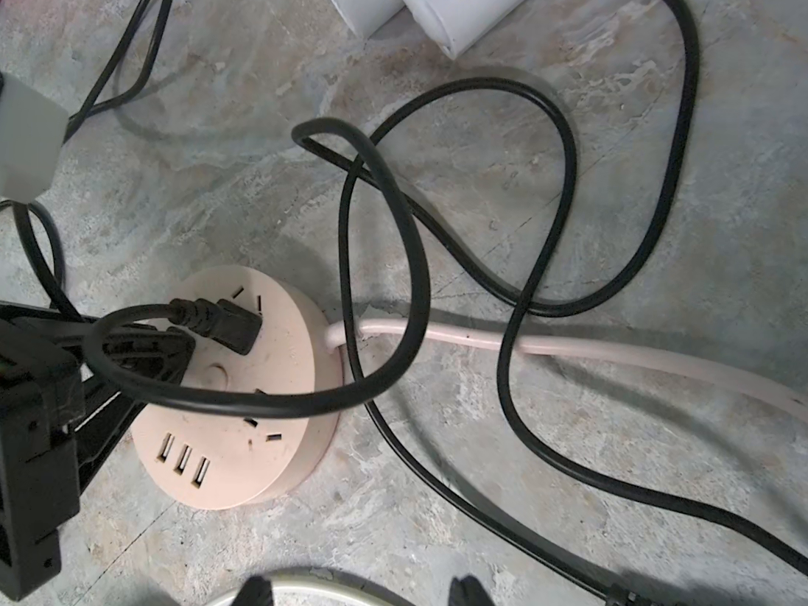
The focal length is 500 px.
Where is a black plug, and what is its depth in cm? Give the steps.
Position in the image: (227, 323)
Endpoints: (174, 299), (256, 337)
Size in the image = sqrt((256 - 174)^2 + (337 - 299)^2) = 90 px
Physical size: about 4.0 cm
Depth = focal length * physical size / size in the image = 500 * 4.0 / 90 = 22.2 cm
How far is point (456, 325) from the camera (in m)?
0.227
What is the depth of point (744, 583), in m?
0.173
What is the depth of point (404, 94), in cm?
25.7
